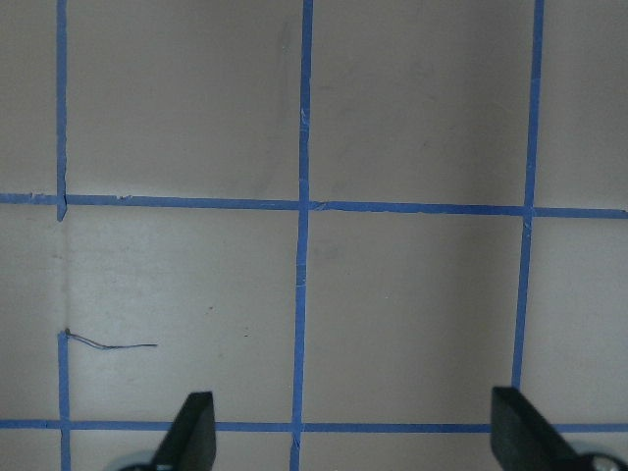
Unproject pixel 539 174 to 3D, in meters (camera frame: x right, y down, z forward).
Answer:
(0.237, -0.065, 0.484)

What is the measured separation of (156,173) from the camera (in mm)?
467

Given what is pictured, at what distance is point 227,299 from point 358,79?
266 mm

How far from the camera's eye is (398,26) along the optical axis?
18.31 inches

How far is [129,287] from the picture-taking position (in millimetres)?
475

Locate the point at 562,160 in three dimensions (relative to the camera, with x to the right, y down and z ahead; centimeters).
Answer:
(26.2, -8.0, 48.4)

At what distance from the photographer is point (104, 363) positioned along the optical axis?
1.578 ft

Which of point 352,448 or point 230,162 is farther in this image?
point 352,448

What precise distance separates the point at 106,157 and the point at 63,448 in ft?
1.032

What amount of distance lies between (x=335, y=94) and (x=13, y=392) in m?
0.461

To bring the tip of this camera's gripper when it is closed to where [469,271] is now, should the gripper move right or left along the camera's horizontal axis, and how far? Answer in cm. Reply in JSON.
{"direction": "right", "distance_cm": 15.3}

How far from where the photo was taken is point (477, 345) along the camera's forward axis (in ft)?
1.630

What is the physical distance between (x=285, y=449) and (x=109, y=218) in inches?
12.19

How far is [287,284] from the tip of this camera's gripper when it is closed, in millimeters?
325

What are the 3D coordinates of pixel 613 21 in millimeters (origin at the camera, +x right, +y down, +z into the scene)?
(312, -225, 474)

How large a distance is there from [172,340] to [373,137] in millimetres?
300

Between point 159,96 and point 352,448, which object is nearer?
point 159,96

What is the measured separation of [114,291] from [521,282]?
0.432 meters

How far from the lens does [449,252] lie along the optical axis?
1.598 feet

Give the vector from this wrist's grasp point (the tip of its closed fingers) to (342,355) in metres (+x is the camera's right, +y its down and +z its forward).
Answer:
(0.017, 0.072, 0.331)

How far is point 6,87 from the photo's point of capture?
17.86 inches

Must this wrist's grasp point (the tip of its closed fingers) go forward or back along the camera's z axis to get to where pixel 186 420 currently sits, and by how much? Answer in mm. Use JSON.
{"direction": "back", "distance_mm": 35}

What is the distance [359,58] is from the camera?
0.466 meters

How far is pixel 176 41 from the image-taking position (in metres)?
0.457
